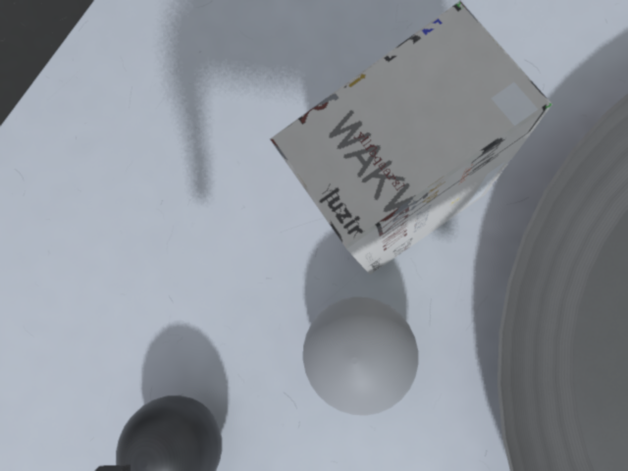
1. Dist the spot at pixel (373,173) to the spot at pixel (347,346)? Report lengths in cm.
6.9
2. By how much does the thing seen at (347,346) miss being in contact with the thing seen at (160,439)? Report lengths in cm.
4.2
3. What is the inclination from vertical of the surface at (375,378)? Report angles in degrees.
66
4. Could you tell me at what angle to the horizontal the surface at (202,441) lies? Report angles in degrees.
64
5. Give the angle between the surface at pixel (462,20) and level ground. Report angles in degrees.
0
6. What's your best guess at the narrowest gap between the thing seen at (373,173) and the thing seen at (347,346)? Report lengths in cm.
1.0
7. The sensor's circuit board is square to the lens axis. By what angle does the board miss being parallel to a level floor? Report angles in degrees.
13
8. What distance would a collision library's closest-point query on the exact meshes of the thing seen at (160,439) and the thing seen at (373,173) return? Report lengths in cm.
8.4
